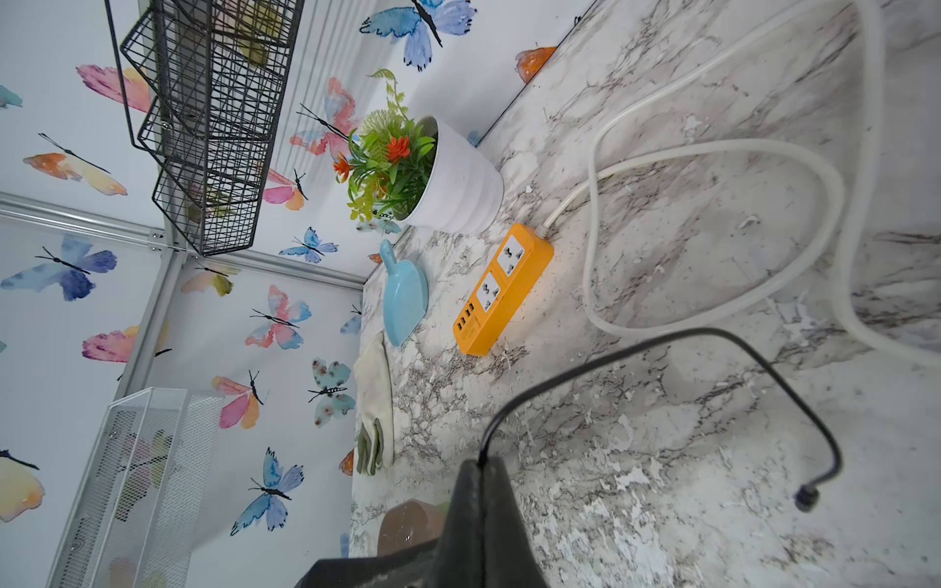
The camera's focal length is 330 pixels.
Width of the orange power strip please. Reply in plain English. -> I'd put it at 5.5 cm.
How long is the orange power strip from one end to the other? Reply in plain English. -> Roughly 15.5 cm.
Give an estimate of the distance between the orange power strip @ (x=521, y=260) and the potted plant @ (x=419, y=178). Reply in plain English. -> Roughly 15.9 cm in a straight line.
